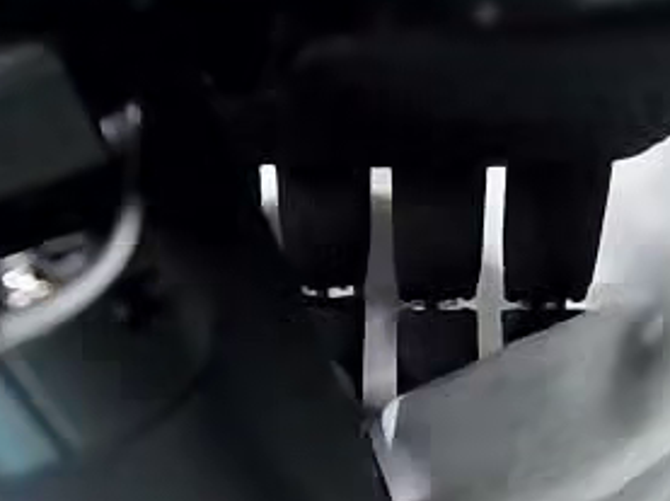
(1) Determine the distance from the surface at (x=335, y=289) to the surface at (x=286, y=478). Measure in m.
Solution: 0.055
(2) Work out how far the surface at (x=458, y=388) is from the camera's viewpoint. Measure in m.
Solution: 0.135
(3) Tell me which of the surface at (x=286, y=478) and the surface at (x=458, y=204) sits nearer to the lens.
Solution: surface at (x=286, y=478)
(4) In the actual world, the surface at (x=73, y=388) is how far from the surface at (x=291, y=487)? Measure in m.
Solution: 0.027
